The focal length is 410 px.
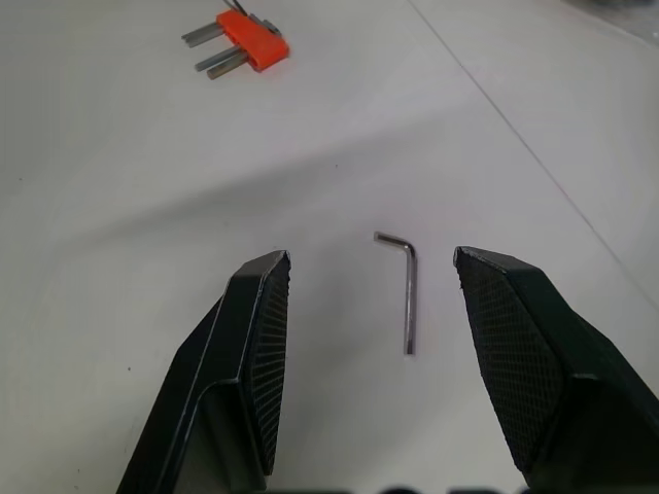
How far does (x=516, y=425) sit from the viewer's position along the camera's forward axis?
7.3cm

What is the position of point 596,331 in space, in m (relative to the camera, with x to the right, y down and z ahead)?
(0.043, 0.014, 0.064)

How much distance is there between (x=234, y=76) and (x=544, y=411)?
26.5cm

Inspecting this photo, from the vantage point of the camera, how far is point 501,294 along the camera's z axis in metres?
0.077

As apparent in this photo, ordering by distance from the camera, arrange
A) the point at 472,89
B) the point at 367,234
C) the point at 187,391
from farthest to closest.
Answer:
1. the point at 472,89
2. the point at 367,234
3. the point at 187,391

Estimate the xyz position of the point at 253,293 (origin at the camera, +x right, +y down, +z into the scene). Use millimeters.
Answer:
(-13, 9, 74)

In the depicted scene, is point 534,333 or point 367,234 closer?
point 534,333

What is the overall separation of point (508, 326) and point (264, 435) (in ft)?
0.156

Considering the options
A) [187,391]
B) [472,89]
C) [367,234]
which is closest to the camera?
[187,391]

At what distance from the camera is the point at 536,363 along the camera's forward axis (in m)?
0.065

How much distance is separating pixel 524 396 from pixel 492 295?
0.065 ft

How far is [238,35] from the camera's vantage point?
273 mm

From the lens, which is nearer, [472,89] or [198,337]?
[198,337]

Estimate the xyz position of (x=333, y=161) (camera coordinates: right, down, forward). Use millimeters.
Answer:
(5, -56, 264)

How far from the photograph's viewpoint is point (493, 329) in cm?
8.1

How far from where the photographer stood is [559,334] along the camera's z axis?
0.063m

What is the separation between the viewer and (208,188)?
0.227 m

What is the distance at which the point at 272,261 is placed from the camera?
3.54 inches

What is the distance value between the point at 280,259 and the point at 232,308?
2.5 cm

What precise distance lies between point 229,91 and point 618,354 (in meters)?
0.256

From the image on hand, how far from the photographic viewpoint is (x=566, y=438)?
62mm

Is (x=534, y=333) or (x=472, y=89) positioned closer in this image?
(x=534, y=333)

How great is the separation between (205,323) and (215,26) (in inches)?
10.74
